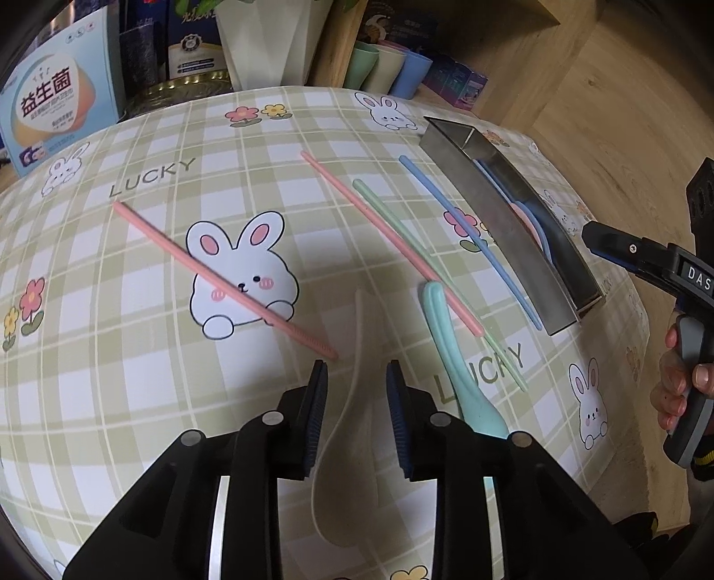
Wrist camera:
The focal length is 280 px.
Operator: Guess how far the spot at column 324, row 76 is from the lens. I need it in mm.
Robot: 319 millimetres
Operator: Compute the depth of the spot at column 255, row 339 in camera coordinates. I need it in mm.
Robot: 148 millimetres
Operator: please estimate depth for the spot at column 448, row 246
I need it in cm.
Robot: 22.1 centimetres
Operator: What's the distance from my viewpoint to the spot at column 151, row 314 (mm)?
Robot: 136 millimetres
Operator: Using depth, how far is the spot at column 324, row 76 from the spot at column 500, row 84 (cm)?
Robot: 43.0 centimetres
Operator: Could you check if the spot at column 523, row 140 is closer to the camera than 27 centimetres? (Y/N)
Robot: N
